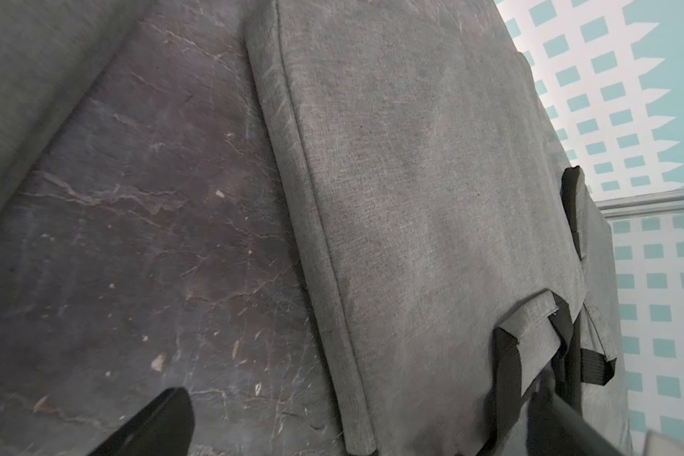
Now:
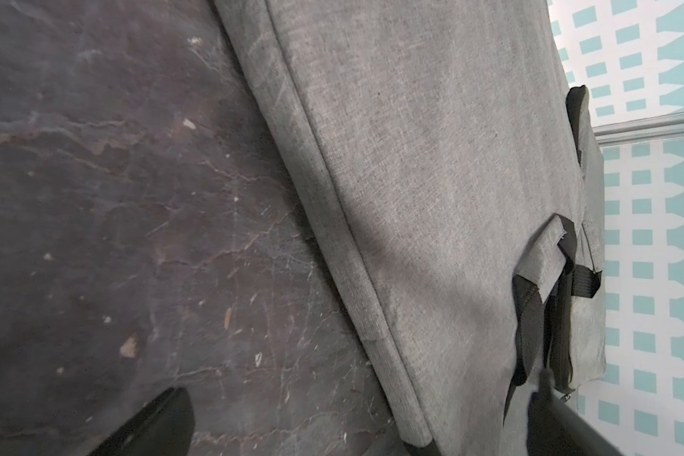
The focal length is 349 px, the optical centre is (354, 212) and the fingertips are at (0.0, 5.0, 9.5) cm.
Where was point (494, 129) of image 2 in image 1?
[476, 189]
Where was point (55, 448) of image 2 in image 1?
[96, 436]
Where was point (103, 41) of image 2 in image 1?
[167, 137]
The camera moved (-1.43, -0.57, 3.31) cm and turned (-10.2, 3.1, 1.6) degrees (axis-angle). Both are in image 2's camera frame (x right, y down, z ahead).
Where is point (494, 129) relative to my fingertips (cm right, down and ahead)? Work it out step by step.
In image 1: (476, 189)
Lens distortion: small
Corrected for the turn = (476, 189) rotated by (10.2, -3.1, -1.6) degrees = (457, 123)
Shift in x = 457 − 494 = -37 px
Pixels from centre = 457 − 354 = 103 px
Depth = (focal length × move right − pixels from centre × move ahead) / shift = (349 × (-1.43) − 103 × 3.31) / (-37) = (-499.07 − 340.93) / (-37) = -840 / (-37) = 22.7 cm
Right of the camera ≈ 9.1 cm
Down from the camera ≈ -5.1 cm
From the fingertips = (right, down, depth) − fingertips = (9.1, -5.1, 22.7) − (0.0, 5.0, 9.5) = (9.1, -10.1, 13.2) cm
Between the fingers? no
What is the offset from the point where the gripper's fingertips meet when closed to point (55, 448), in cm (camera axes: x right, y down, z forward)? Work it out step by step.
In image 1: (96, 436)
Lens distortion: small
Corrected for the turn = (96, 436) rotated by (10.2, -3.1, -1.6) degrees = (97, 370)
Shift in y = 370 − 448 = -78 px
Pixels from centre = 370 − 212 = 158 px
Depth = (focal length × move down − pixels from centre × move ahead) / shift = (349 × (-0.57) − 158 × 3.31) / (-78) = (-198.93 − 522.98) / (-78) = -721.91 / (-78) = 9.3 cm
Right of the camera ≈ -8.0 cm
Down from the camera ≈ 5.9 cm
From the fingertips = (right, down, depth) − fingertips = (-8.0, 5.9, 9.3) − (0.0, 5.0, 9.5) = (-8.0, 0.9, -0.2) cm
Between the fingers? no
